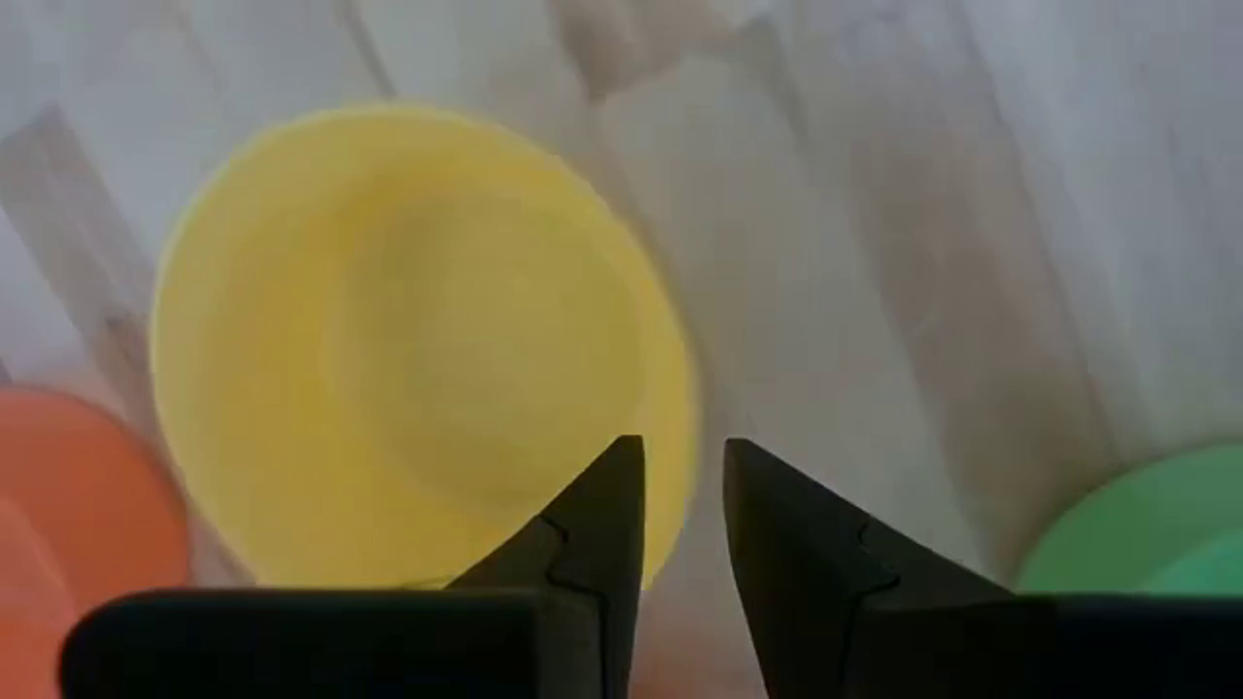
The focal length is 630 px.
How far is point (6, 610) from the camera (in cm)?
18.8
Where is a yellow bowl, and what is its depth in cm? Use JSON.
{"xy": [420, 338], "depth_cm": 17.3}
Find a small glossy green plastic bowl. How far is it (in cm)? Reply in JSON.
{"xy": [1150, 534], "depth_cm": 12.2}
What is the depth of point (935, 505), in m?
0.163
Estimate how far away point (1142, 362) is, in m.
0.145
